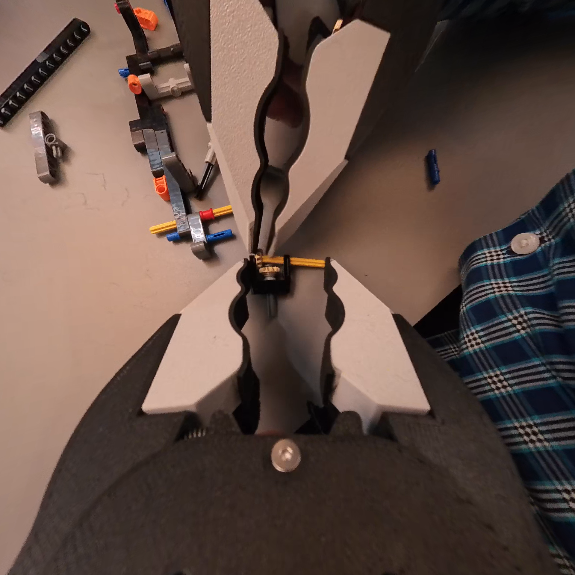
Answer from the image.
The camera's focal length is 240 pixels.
closer: the grey beam located at (43,146) or the point at (213,410) - the point at (213,410)
closer: the loose blue pin located at (432,168) or the point at (459,568) - the point at (459,568)
closer: the tan gear located at (268,269) or the long black beam located at (40,71) - the tan gear
closer: the point at (249,161) or the yellow axle located at (306,261) - the point at (249,161)
closer: the point at (100,543) or the point at (248,38) - the point at (100,543)
closer: the point at (202,313) or the point at (380,192) - the point at (202,313)
point-to-point distance the tan gear located at (268,269)–the loose blue pin located at (432,168) - 12.9 cm
